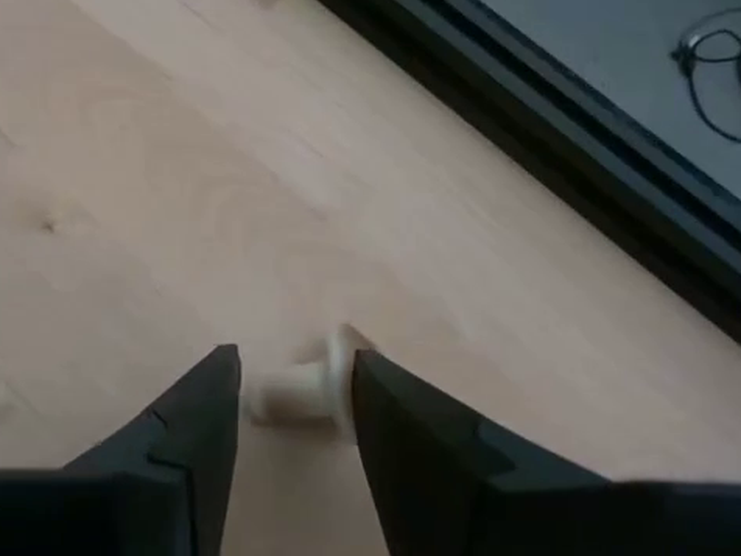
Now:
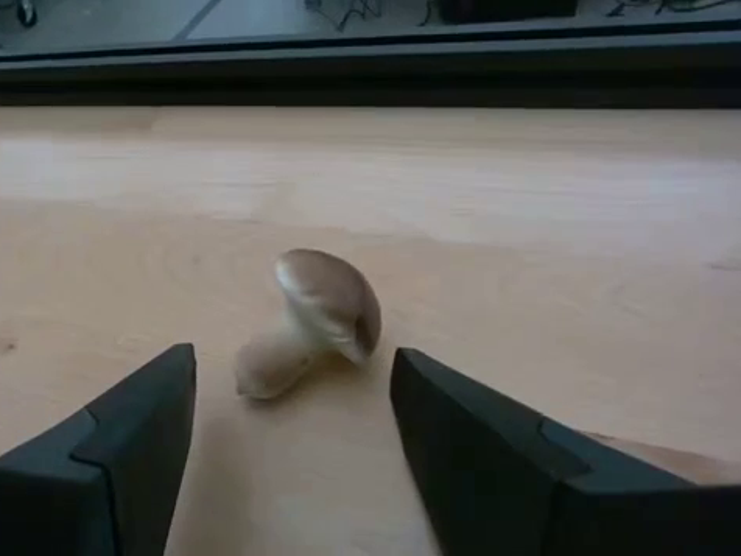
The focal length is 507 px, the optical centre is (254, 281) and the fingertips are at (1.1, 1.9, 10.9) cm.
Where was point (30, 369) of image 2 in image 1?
[63, 265]
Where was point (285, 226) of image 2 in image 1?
[343, 239]
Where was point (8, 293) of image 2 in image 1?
[59, 157]
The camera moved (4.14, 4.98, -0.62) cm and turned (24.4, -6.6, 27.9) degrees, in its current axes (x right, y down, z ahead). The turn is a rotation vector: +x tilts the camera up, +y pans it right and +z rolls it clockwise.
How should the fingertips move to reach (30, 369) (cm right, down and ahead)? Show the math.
Match in image 1: (63, 265)
Lens distortion: small
Without the rotation = (63, 265) rotated by (-24.4, 6.6, -27.9) degrees = (178, 569)
Parallax in y = 569 - 369 = 200 px
Pixels from centre = 569 - 281 = 288 px
Depth = (focal length * move down - pixels from centre * move ahead) / parallax = (507 * 4.98 - 288 * (-0.62)) / 200 = (2524.86 - (-178.56)) / 200 = 2703.42 / 200 = 13.5 cm
Right of the camera = (x - centre x) * depth / focal length = (30 - 254) * 13.5 / 507 = -6.0 cm
Down from the camera = (y - centre y) * depth / focal length = (369 - 281) * 13.5 / 507 = 2.3 cm
Offset = (right, down, depth) - fingertips = (-6.0, 2.3, 13.5) - (1.1, 1.9, 10.9) = (-7.1, 0.4, 2.6) cm
If I closed now, would that point be between the fingertips? no
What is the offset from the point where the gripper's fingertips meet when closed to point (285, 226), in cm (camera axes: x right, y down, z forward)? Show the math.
Match in image 1: (343, 239)
Lens distortion: small
Without the rotation = (343, 239) rotated by (-24.4, 6.6, -27.9) degrees = (430, 399)
Parallax in y = 399 - 226 = 173 px
Pixels from centre = 399 - 281 = 118 px
Depth = (focal length * move down - pixels from centre * move ahead) / parallax = (507 * 4.98 - 118 * (-0.62)) / 173 = (2524.86 - (-73.16)) / 173 = 2598.02 / 173 = 15.0 cm
Right of the camera = (x - centre x) * depth / focal length = (285 - 254) * 15.0 / 507 = 0.9 cm
Down from the camera = (y - centre y) * depth / focal length = (226 - 281) * 15.0 / 507 = -1.6 cm
Offset = (right, down, depth) - fingertips = (0.9, -1.6, 15.0) - (1.1, 1.9, 10.9) = (-0.2, -3.5, 4.1) cm
If I closed now, would that point be between the fingertips? no
